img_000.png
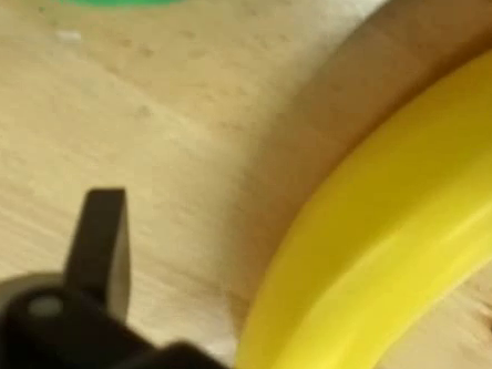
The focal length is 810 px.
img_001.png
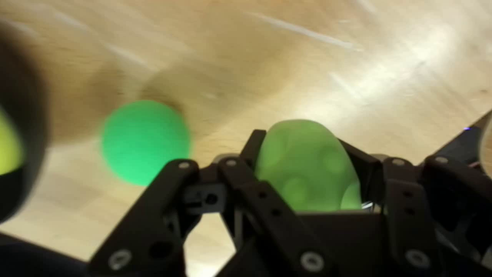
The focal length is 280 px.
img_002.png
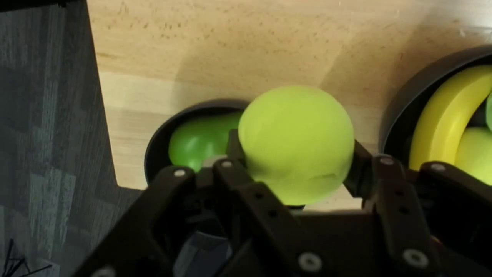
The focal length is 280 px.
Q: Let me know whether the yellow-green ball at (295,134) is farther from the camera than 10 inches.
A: No
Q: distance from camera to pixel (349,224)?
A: 3.5 inches
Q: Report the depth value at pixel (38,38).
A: 43.2 inches
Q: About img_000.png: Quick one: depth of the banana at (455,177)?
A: 5.9 inches
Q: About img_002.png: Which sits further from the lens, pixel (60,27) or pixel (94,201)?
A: Pixel (94,201)
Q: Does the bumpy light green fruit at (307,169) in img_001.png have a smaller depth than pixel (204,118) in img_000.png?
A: Yes
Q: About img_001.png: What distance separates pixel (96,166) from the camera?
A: 10.3 inches
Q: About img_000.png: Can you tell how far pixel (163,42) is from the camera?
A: 6.8 inches
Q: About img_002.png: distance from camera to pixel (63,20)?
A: 41.5 inches
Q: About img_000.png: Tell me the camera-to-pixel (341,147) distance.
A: 7.3 inches
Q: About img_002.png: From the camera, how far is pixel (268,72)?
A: 11.5 inches
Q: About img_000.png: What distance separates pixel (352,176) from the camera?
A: 6.6 inches
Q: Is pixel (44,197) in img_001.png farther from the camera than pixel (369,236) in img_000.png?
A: Yes
